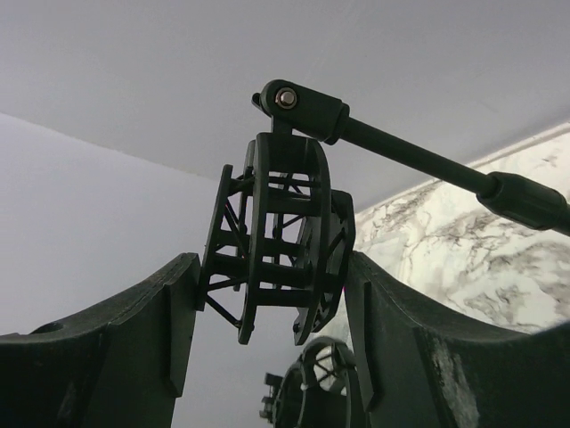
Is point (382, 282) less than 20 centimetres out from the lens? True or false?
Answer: True
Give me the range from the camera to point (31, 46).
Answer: Roughly 46.3 centimetres.
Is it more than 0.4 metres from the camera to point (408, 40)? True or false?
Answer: False
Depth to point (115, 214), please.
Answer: Approximately 71.8 centimetres.
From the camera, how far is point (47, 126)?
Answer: That's 73.5 centimetres.
